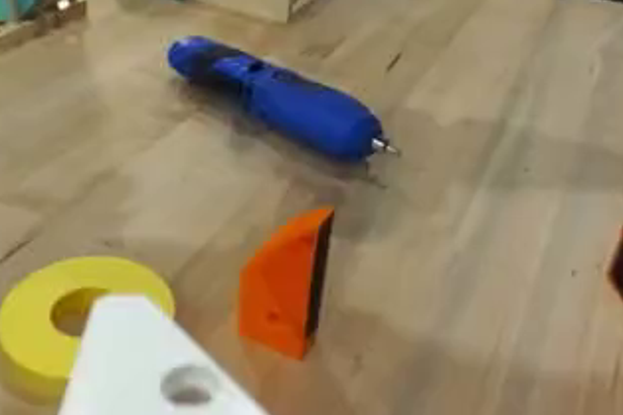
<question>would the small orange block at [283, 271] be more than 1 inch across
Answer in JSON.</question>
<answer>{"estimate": true}</answer>
